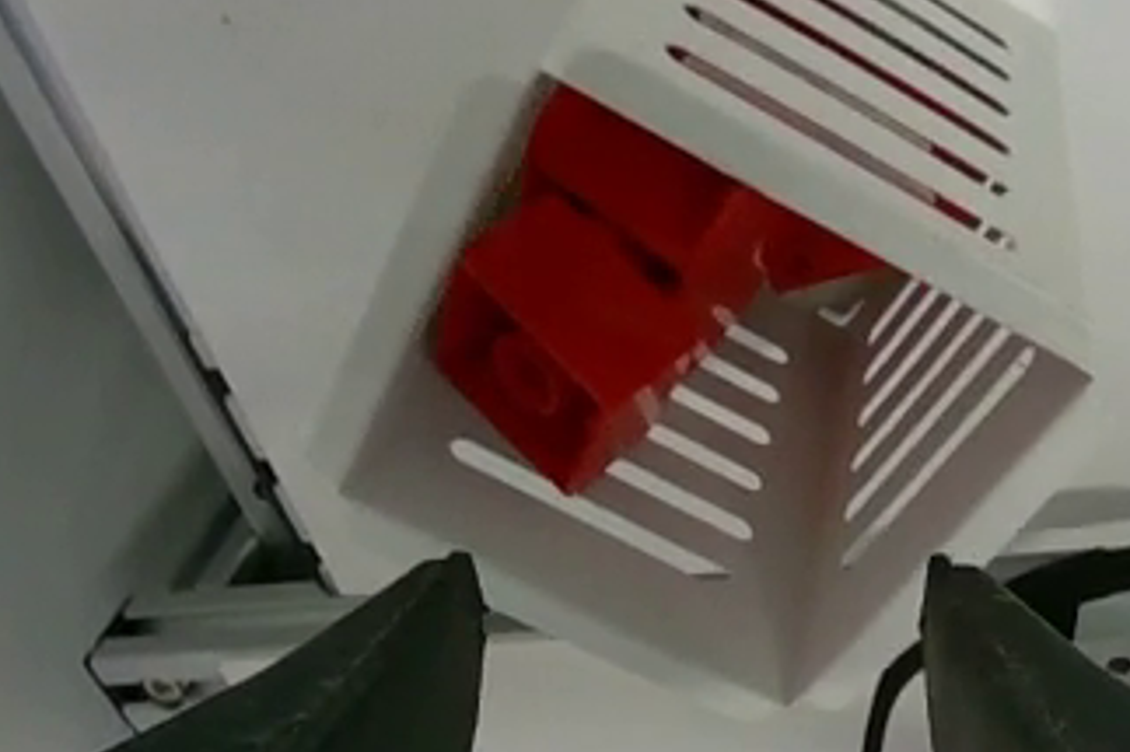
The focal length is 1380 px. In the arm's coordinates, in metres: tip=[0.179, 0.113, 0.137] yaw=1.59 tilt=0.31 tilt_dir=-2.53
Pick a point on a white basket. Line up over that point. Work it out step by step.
White basket: at (757, 22)
Where the gripper would land: (844, 107)
Error right in the picture ≈ -0.004 m
Error up in the picture ≈ 0.039 m
Picture right, in the arm's axes = (cos(yaw), sin(yaw)) = (cos(1.59), sin(1.59)) = (-0.019, 1.000)
Picture up, in the arm's axes = (-sin(yaw), cos(yaw)) = (-1.000, -0.019)
Move = error right × picture right + error up × picture up = -0.004 × (-0.019, 1.000) + 0.039 × (-1.000, -0.019) = (-0.039, -0.005) m
Goal = tip + move = (0.179, 0.113) + (-0.039, -0.005) = (0.140, 0.108) m
Distance to move = √((-0.039)² + (-0.005)²) = 0.039 m
Lined up to begin with (within 0.02 m)? 0.039 ≥ 0.02, so no
